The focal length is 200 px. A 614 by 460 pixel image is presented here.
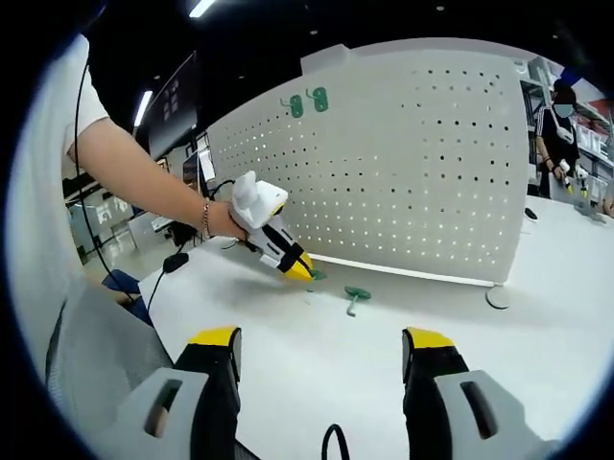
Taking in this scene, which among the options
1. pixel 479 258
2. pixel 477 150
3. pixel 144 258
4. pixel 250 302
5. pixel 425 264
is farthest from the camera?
pixel 144 258

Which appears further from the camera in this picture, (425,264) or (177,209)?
(425,264)

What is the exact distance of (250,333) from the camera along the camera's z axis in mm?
270

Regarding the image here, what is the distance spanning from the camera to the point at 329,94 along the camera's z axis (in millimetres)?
272

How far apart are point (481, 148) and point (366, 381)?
0.33 m

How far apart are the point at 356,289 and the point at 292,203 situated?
221mm

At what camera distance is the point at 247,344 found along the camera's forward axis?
0.820ft

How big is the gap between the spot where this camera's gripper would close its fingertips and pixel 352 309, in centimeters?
17.9

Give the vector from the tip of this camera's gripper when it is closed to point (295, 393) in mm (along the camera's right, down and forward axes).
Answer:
(-36, 122, 49)

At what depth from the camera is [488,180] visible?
0.20m

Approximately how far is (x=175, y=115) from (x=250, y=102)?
0.55 m

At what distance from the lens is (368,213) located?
1.094 feet

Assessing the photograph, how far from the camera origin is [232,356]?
80 millimetres

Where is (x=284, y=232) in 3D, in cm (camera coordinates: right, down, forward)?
(-5.9, -0.6, 35.1)

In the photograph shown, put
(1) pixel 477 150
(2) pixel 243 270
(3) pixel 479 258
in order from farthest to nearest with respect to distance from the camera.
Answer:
(2) pixel 243 270 → (3) pixel 479 258 → (1) pixel 477 150

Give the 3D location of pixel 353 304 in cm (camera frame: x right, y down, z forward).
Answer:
(5.4, 10.5, 29.4)

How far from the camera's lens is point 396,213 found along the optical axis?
1.004 feet

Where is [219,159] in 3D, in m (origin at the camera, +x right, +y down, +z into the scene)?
(-0.282, -0.217, 0.500)

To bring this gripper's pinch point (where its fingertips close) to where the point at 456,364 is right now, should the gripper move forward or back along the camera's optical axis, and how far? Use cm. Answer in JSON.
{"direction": "back", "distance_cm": 6.8}

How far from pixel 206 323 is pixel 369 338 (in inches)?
10.58

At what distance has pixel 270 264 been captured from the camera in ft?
1.04

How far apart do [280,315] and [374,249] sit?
19.9 centimetres

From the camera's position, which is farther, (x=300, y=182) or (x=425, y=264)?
(x=300, y=182)

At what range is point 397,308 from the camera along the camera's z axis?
275 mm

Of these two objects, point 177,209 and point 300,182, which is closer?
point 177,209

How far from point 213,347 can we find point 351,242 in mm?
325

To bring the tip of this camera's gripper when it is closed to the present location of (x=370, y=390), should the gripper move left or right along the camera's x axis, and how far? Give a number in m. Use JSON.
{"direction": "right", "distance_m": 0.045}
